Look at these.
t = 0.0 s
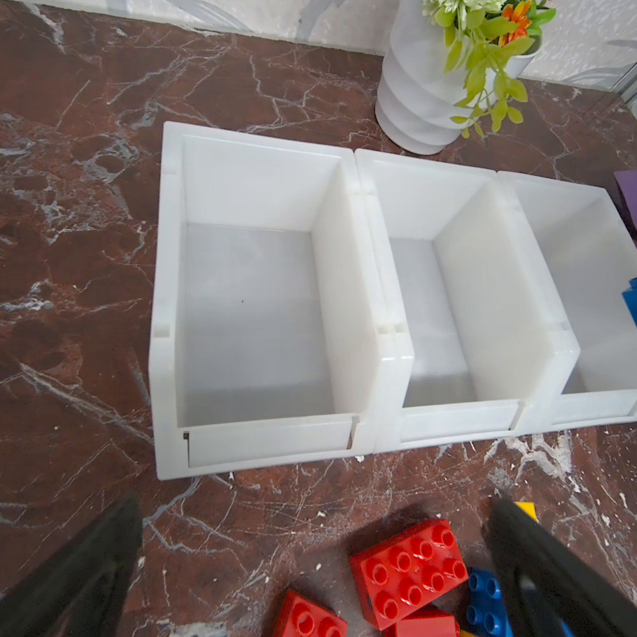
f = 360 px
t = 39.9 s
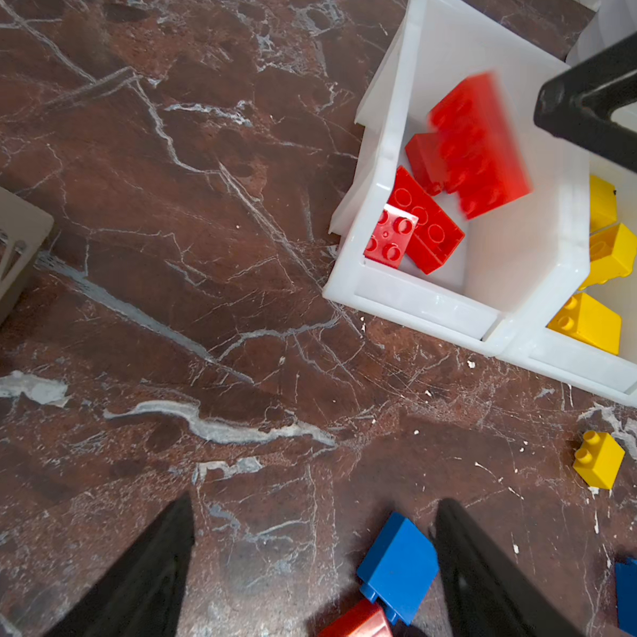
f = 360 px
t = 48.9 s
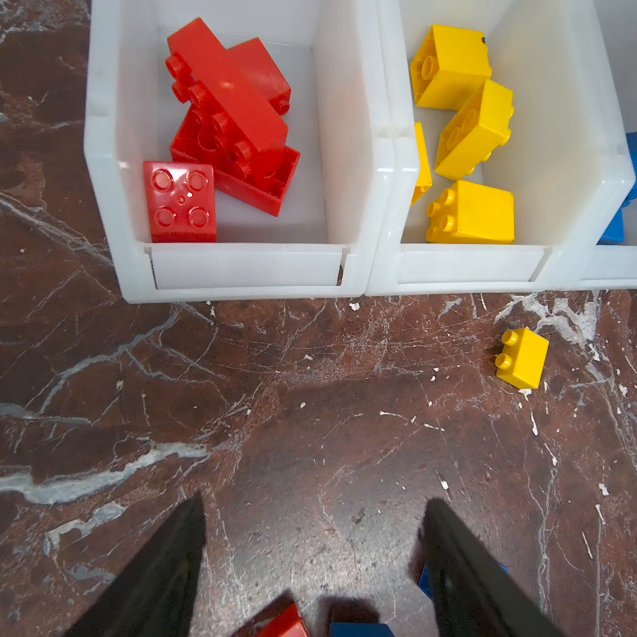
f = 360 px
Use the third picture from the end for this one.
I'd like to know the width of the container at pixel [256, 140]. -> About 184 mm across.
